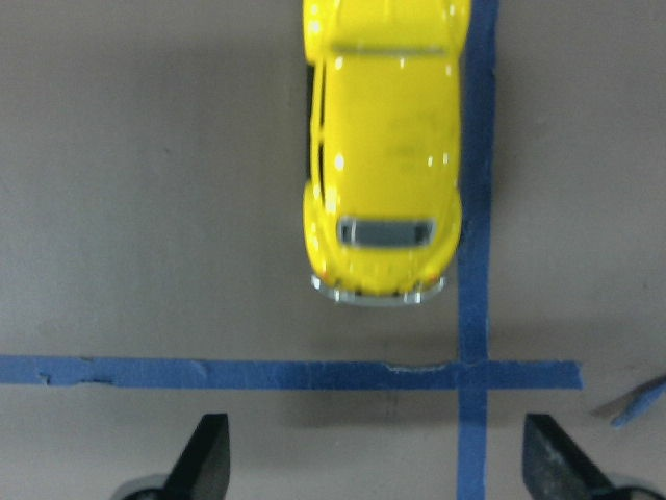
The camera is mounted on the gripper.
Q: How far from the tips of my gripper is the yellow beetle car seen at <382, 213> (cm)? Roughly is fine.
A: 7 centimeters
